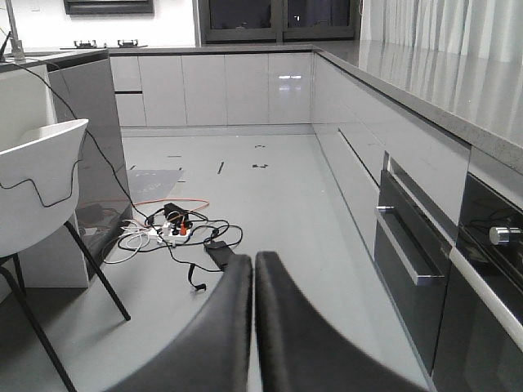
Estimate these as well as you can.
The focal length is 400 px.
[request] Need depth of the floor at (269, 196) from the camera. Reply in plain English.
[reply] 254 centimeters, roughly.
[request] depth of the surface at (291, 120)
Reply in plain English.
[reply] The depth is 387 centimeters.
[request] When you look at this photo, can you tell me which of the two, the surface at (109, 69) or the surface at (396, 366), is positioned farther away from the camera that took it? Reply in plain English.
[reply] That would be the surface at (109, 69).
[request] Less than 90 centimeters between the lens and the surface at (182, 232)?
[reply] nope
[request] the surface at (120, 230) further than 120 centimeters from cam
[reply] yep
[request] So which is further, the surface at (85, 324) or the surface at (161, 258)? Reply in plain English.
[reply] The surface at (161, 258) is further.
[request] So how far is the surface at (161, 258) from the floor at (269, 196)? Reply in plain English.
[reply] Looks like 88 centimeters.
